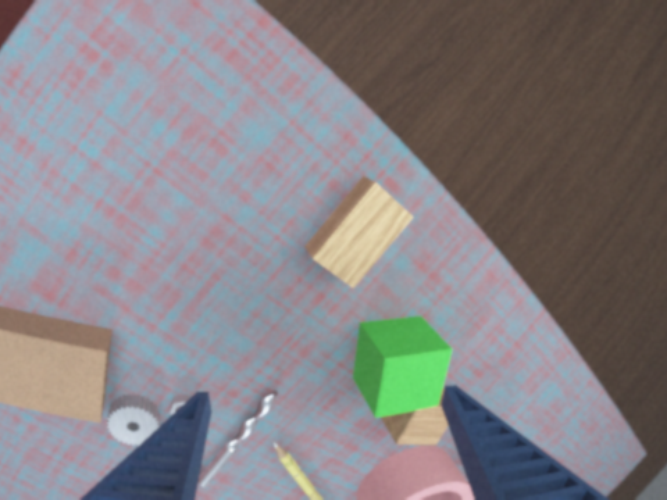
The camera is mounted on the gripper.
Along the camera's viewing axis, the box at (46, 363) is 22.5cm out.
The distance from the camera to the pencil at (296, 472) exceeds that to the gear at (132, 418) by 6.9cm.
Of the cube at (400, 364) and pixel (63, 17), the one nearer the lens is pixel (63, 17).
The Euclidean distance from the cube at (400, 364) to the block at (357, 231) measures 8.6cm.
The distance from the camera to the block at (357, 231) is 26.3cm.
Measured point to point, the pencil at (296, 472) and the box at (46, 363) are 21.2cm apart.
